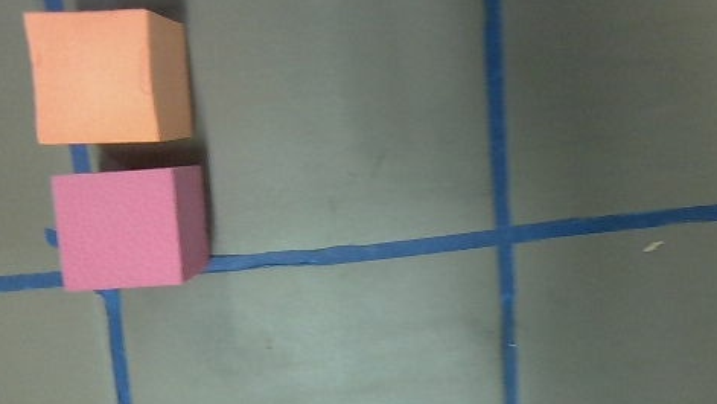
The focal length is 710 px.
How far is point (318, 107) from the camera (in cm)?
40.4
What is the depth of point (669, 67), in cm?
40.4
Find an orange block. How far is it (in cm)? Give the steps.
Position in the image: (110, 69)
Endpoints: (34, 79), (188, 74)
Size in the image = sqrt((188 - 34)^2 + (79 - 74)^2) = 154 px
Real size: about 7.7 cm
Distance from the camera = focal length * real size / size in the image = 710 * 7.7 / 154 = 35.5 cm
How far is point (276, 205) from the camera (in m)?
0.41
